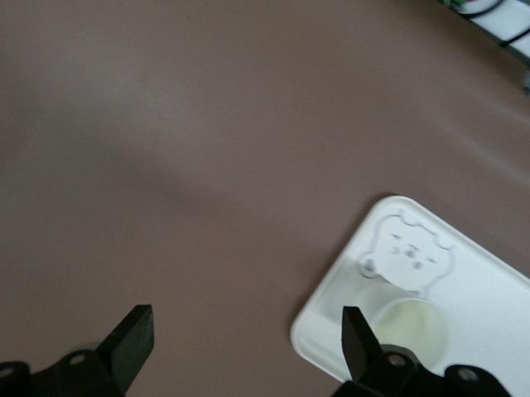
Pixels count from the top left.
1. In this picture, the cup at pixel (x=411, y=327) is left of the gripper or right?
Right
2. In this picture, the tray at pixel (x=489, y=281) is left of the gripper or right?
Right
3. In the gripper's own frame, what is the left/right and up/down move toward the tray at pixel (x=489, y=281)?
26.8 cm to the right, then 4.9 cm down
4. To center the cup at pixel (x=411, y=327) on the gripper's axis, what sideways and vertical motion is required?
17.1 cm to the right, then 9.6 cm down
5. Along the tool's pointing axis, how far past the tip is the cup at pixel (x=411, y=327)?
Approx. 18.6 cm
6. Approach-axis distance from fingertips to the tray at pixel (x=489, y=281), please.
Approx. 20.3 cm
